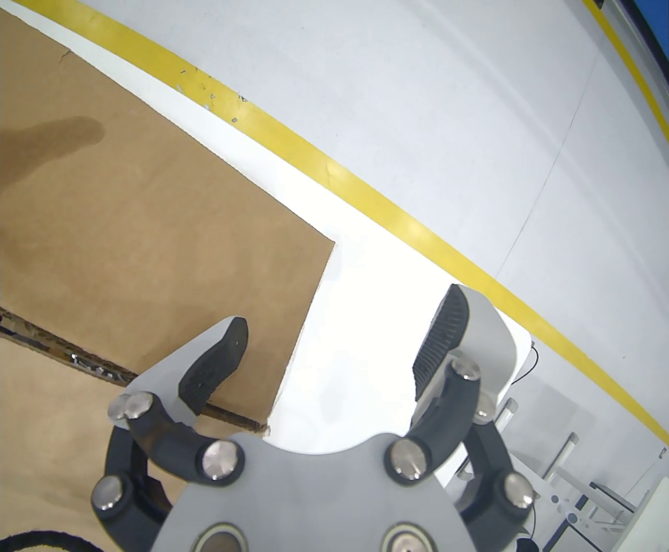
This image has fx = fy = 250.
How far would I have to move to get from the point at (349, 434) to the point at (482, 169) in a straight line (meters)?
1.122

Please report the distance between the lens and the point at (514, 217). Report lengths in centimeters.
108.1

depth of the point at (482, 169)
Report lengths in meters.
0.994

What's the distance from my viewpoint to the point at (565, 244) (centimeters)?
120.2

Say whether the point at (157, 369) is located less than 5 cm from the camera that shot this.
No.

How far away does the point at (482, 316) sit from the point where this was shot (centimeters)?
7.9

